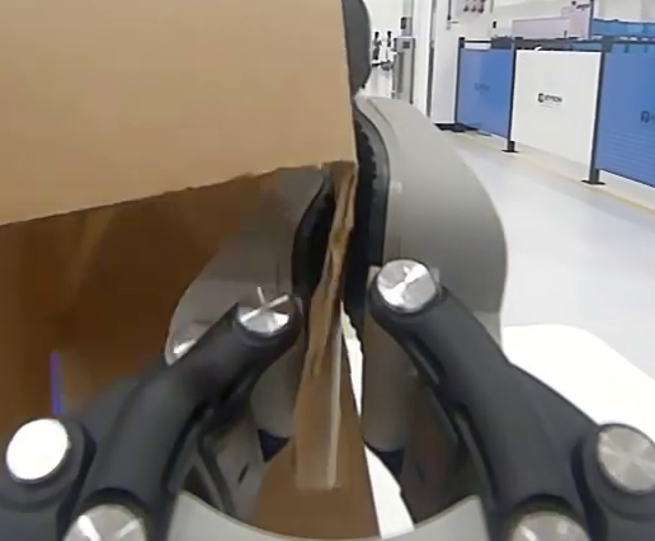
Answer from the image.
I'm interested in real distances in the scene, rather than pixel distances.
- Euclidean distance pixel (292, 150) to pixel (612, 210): 471.6 cm.
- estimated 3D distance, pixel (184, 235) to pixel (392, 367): 7.3 cm.
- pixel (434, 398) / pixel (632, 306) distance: 305.8 cm.
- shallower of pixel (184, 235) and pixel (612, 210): Pixel (184, 235).
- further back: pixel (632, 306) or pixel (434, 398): Pixel (632, 306).
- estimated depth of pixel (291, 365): 9.6 cm.
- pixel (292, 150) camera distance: 8.0 cm.
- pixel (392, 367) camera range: 9.3 cm.
